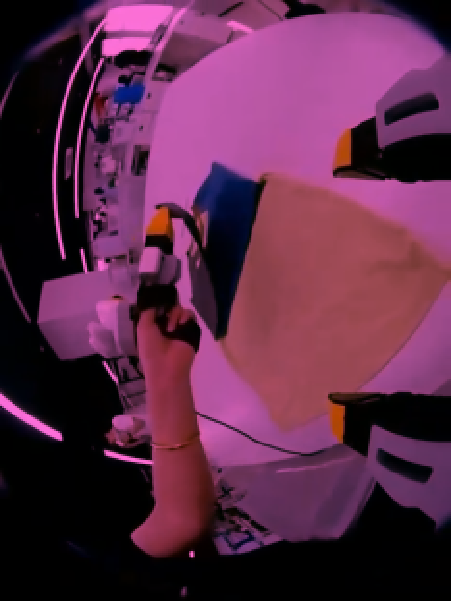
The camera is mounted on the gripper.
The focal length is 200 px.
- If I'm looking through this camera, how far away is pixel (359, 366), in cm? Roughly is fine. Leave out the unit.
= 18
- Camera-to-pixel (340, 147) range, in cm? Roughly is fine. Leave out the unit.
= 8
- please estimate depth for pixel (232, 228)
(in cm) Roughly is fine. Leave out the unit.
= 31
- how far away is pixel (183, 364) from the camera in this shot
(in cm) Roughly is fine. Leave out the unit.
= 20
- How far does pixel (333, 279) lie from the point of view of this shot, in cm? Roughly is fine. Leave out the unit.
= 19
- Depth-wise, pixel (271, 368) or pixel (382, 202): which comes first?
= pixel (382, 202)
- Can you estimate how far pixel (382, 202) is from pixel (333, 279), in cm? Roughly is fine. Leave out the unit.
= 9
